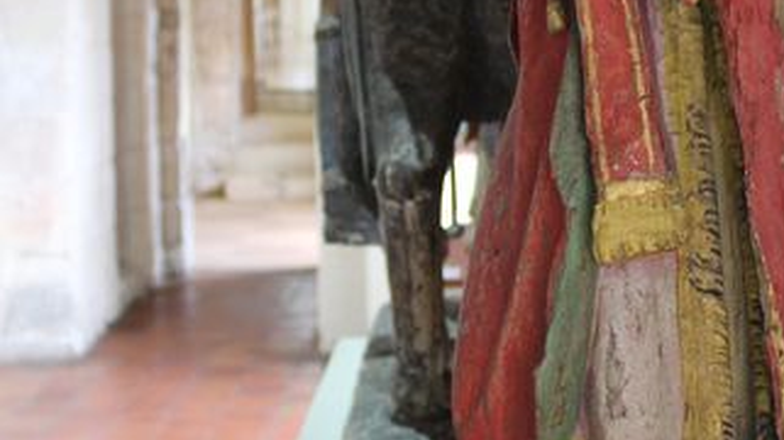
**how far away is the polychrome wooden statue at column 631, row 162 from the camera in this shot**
Close to 2.04 m.

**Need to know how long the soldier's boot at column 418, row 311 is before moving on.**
Estimated 0.29 m.

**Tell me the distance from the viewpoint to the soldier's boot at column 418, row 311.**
About 3.19 m from the camera.

